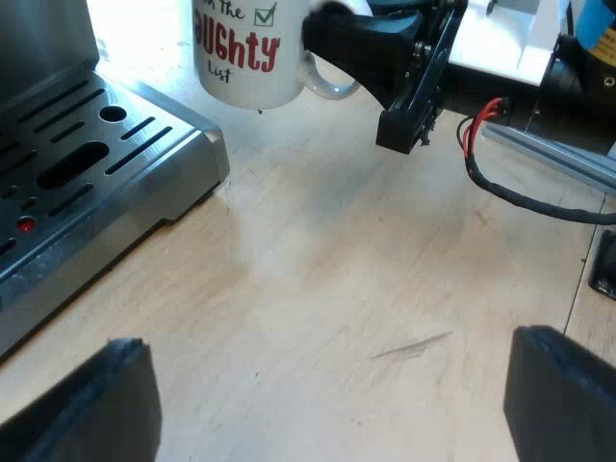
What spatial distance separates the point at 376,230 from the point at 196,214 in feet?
0.480

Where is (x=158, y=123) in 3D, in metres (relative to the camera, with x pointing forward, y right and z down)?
(0.428, -0.115, -0.089)

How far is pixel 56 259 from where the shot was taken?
0.342 meters

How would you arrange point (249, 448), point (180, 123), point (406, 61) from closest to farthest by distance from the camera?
point (406, 61) < point (249, 448) < point (180, 123)

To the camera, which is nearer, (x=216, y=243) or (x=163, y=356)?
(x=163, y=356)

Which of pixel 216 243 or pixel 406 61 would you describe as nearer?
pixel 406 61

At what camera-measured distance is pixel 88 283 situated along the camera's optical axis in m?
0.395

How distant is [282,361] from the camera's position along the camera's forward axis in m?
0.386

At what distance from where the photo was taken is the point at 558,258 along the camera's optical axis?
0.503 metres

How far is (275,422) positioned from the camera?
1.176 feet

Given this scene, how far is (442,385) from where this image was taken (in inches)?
15.68

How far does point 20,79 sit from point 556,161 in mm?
481

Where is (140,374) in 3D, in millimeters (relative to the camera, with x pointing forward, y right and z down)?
(110, -33, 24)

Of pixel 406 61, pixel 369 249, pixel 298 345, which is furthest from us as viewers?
pixel 369 249

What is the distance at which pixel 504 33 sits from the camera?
1.025 ft

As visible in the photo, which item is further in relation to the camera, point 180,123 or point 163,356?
point 180,123

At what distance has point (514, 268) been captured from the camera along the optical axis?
0.486 meters

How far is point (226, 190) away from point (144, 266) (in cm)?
10.0

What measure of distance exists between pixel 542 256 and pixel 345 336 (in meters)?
0.203

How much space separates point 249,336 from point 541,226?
0.955 ft

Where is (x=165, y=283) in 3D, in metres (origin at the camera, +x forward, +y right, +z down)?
(0.407, -0.105, 0.026)

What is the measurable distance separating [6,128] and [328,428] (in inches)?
11.40

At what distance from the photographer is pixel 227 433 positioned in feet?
1.141
